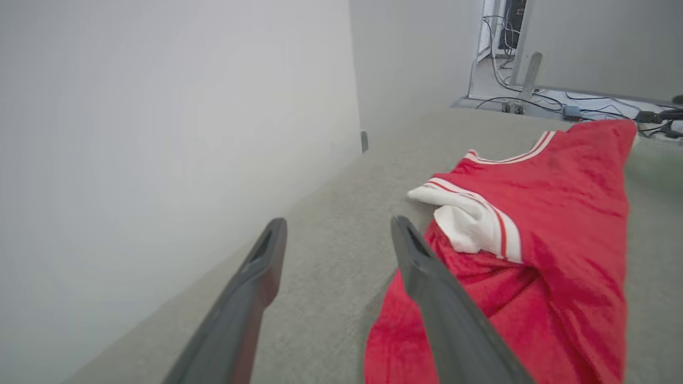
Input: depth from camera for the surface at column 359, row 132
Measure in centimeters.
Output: 63.3cm
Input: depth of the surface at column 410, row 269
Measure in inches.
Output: 3.1in
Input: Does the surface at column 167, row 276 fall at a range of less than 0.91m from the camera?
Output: Yep
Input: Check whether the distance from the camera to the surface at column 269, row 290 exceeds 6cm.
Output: Yep
